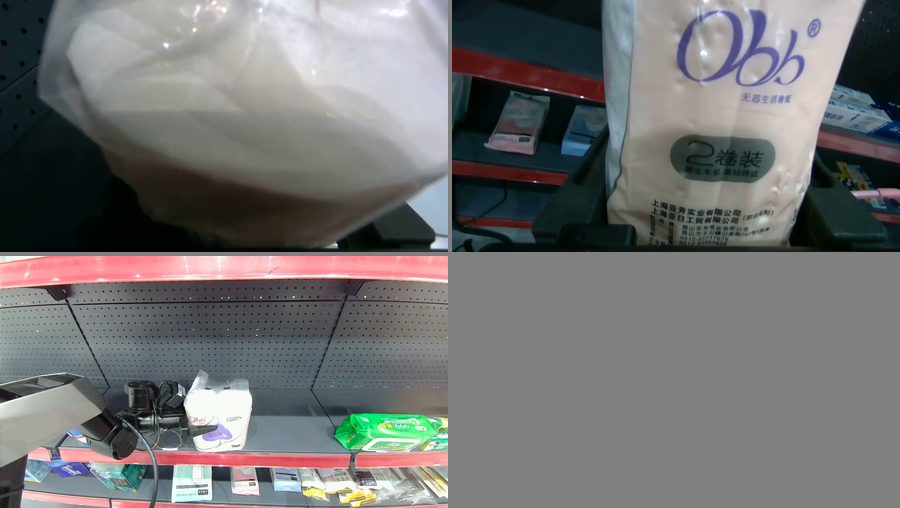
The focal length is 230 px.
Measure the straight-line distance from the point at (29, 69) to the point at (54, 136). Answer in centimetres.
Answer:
7.4
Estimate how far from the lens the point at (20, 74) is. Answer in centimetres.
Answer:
23.8
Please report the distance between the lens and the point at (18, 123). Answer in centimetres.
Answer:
24.3
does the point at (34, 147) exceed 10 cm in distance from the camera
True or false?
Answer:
true
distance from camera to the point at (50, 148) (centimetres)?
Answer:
24.7
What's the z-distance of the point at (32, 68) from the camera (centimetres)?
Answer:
23.9
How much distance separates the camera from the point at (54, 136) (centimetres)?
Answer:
25.2
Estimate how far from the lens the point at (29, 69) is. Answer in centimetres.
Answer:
23.9
